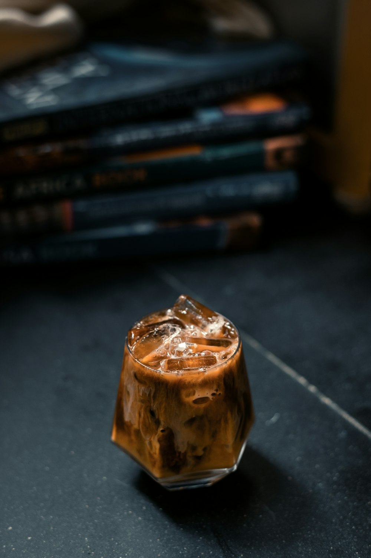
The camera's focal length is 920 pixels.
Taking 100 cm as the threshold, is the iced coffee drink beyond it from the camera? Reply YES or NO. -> NO
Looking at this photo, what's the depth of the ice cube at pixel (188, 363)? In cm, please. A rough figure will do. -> 55 cm
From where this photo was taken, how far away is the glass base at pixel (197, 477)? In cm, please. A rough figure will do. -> 58 cm
